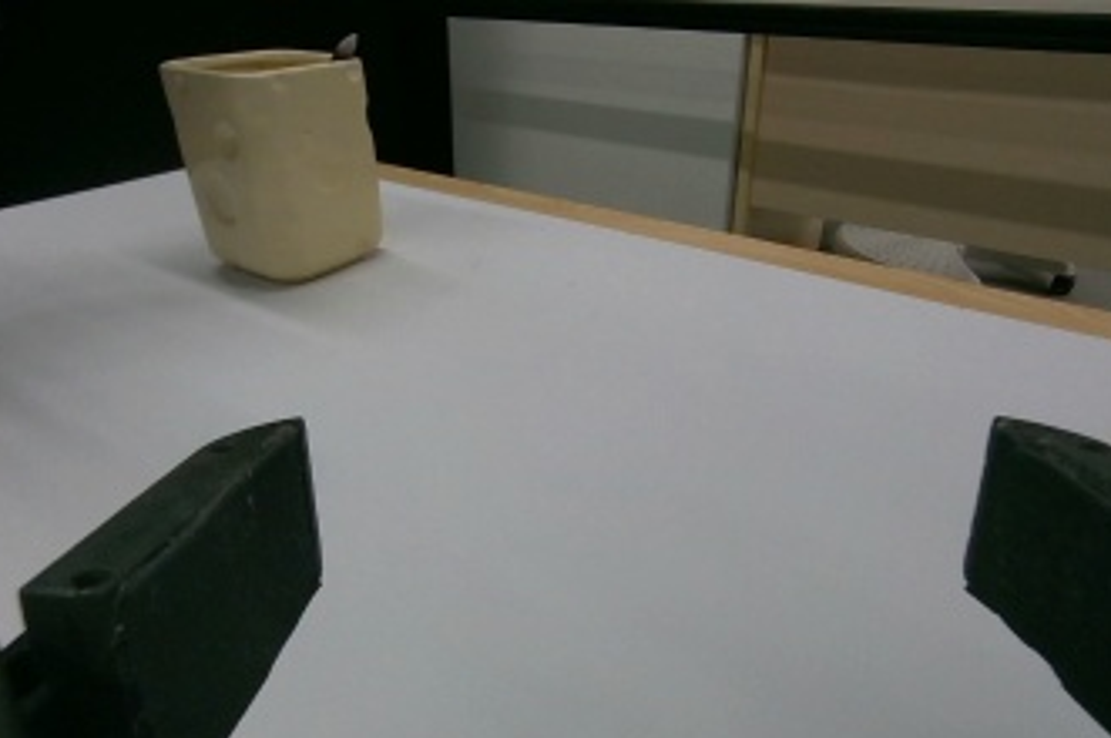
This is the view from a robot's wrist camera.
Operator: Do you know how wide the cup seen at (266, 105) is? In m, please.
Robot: About 0.099 meters
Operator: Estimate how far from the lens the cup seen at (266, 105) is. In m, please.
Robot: About 0.353 meters
